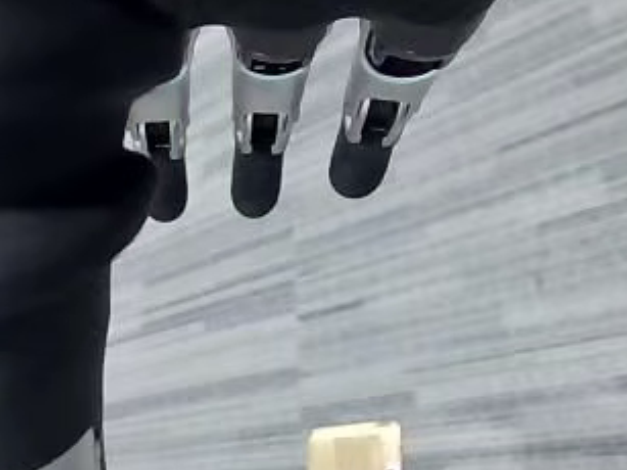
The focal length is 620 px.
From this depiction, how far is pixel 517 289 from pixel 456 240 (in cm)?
9.1

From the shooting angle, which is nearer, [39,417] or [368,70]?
[39,417]

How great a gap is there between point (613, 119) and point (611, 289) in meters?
0.180

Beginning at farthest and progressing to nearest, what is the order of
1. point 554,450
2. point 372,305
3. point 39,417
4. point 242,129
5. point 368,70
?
point 372,305 → point 554,450 → point 242,129 → point 368,70 → point 39,417

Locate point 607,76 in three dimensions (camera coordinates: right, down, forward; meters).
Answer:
(0.291, -0.156, 0.746)

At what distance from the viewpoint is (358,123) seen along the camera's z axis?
16.4cm

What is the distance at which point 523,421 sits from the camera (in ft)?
2.086

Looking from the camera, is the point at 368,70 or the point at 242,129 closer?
the point at 368,70

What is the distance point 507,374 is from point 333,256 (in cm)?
26.5

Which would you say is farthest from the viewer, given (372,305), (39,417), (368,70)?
(372,305)

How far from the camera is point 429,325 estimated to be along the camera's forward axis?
723 mm

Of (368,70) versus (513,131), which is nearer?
(368,70)

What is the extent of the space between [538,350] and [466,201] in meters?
0.191

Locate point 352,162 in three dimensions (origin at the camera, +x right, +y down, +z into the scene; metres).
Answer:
(0.010, -0.020, 0.183)

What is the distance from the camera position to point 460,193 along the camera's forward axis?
0.774 m

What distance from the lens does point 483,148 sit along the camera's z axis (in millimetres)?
783

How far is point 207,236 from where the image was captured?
3.224 ft

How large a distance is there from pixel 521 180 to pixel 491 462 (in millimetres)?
301

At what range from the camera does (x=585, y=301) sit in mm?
655

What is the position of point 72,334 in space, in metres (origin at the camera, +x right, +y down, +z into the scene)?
(-0.024, 0.010, 0.058)

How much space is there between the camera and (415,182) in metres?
0.813

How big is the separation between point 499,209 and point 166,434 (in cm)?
52.4

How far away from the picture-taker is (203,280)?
94.3 cm
